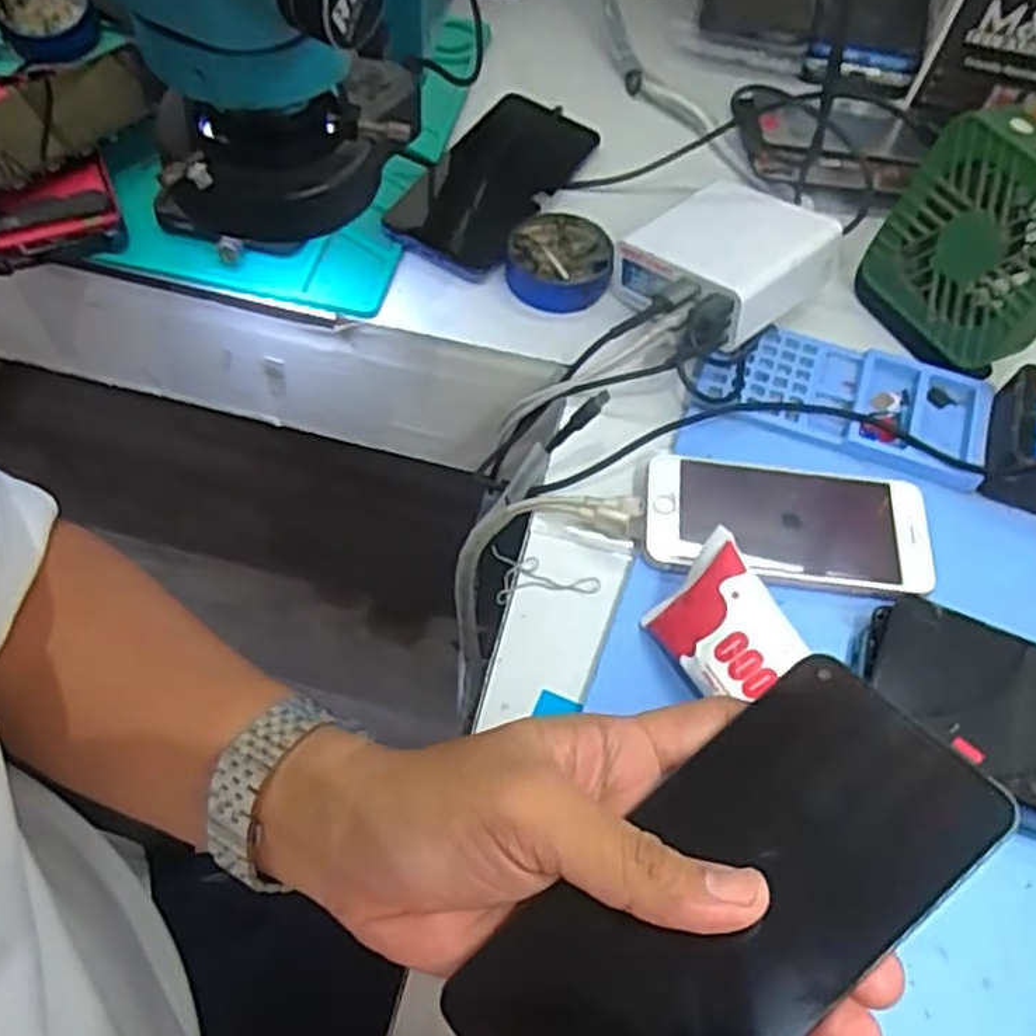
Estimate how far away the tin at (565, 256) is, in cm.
48.6
